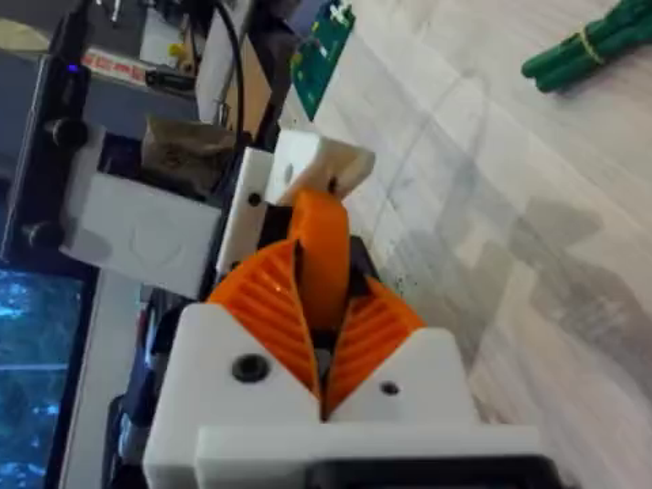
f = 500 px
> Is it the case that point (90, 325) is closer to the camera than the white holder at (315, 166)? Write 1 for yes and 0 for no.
0
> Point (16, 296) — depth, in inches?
107.9 inches
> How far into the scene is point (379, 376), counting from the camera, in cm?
13.9 centimetres
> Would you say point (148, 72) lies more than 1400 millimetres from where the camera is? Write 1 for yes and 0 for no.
1
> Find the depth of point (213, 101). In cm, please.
222.6 centimetres
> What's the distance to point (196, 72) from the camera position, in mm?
3575 millimetres
